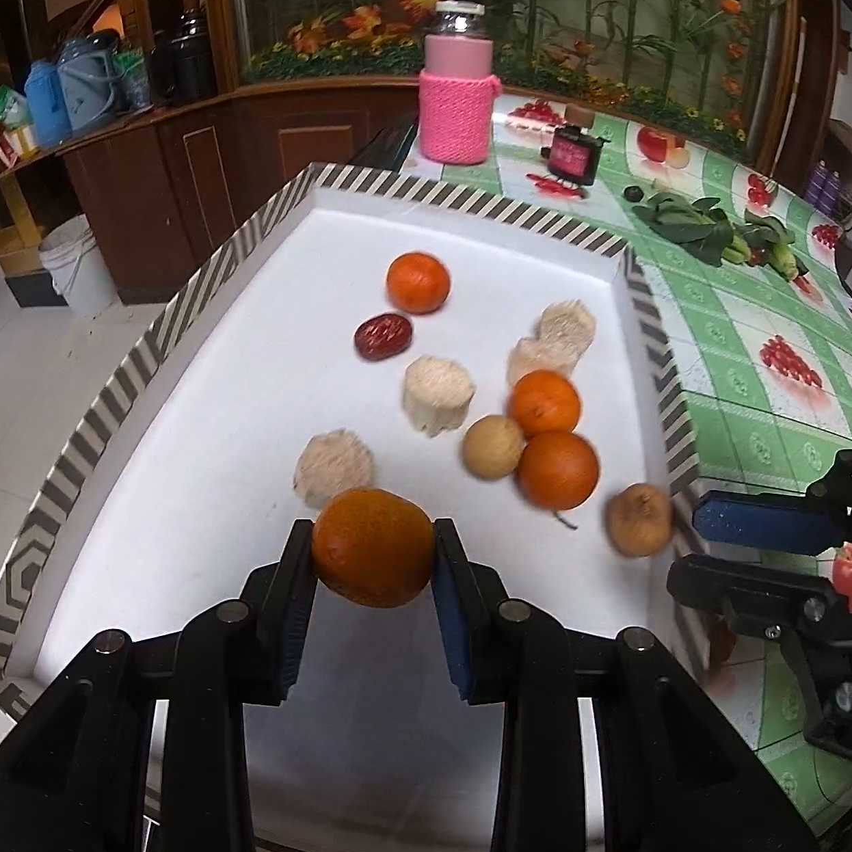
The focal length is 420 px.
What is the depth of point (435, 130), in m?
0.353
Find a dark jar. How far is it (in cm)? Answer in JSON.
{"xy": [574, 159], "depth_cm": 34.8}
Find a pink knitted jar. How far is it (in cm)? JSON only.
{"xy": [455, 118], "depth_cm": 33.4}
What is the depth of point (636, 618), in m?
0.126
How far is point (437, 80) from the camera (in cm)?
30.5
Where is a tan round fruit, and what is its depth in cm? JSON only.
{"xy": [492, 446], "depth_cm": 14.8}
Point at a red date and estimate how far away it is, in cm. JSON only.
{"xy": [383, 337], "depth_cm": 18.4}
